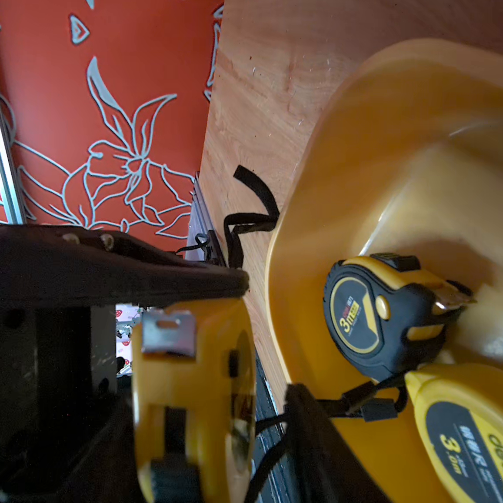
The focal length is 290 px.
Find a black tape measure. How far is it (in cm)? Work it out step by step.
Position in the image: (391, 306)
Edges: (352, 364), (416, 258)
Size in the image = sqrt((416 - 352)^2 + (364 - 258)^2) = 124 px
True size ≈ 6.3 cm
Distance from the camera = focal length * true size / size in the image = 290 * 6.3 / 124 = 14.7 cm
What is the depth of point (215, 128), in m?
0.576
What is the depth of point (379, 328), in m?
0.145
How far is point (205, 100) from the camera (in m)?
0.657
